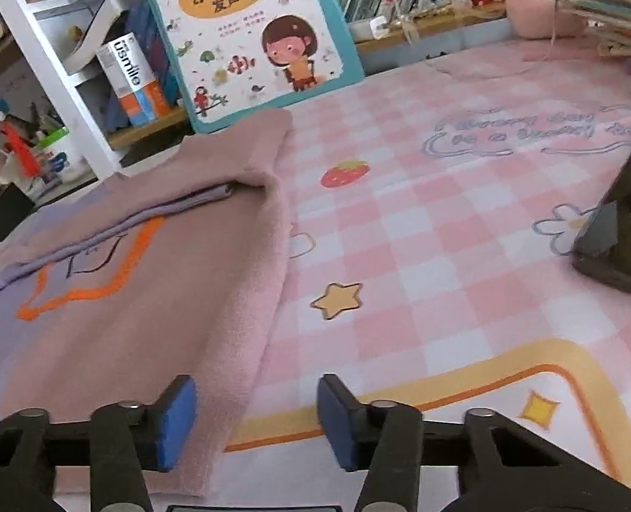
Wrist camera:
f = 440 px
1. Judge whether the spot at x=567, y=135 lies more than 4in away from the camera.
Yes
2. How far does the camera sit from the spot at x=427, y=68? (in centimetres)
Around 50.1cm
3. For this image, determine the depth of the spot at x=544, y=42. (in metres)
Around 0.458m
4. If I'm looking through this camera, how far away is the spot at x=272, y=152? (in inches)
Around 15.3in
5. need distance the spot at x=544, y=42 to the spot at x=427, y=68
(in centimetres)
Around 16.2cm
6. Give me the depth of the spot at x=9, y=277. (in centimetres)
Around 39.9cm
